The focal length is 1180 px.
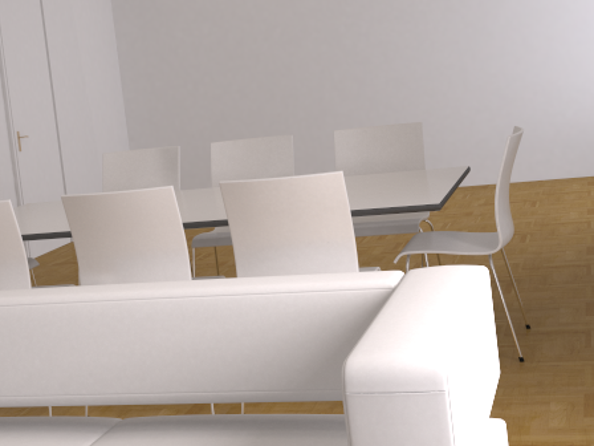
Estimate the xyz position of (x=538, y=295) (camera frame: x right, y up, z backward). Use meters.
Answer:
(1.21, -0.36, -6.17)

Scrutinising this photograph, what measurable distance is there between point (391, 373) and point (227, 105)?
9187 millimetres

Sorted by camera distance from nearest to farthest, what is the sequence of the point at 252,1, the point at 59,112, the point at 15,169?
the point at 15,169 < the point at 59,112 < the point at 252,1

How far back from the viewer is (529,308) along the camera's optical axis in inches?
233

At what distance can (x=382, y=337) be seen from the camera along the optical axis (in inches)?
84.8

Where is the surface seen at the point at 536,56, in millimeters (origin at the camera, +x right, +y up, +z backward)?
(2054, 1443, -10332)

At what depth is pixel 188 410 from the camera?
4781mm

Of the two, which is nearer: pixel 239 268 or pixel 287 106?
pixel 239 268

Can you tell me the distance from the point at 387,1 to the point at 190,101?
209 cm

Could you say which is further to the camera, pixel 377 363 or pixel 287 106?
pixel 287 106

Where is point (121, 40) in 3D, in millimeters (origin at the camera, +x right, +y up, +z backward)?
(-1694, 1760, -11190)

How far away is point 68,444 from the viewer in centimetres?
280

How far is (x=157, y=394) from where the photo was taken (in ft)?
9.11

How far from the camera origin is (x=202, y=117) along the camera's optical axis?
36.5 ft

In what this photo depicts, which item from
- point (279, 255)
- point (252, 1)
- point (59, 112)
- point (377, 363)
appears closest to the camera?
point (377, 363)

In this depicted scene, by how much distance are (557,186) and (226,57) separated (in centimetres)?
321

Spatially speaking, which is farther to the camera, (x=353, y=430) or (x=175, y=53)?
(x=175, y=53)

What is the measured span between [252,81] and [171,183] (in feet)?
14.8

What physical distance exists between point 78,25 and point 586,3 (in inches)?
174

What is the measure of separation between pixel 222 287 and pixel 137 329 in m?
0.23

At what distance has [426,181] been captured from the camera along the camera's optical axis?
5.41 metres

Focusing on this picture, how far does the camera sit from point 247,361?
272cm

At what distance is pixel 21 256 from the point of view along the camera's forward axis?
187 inches
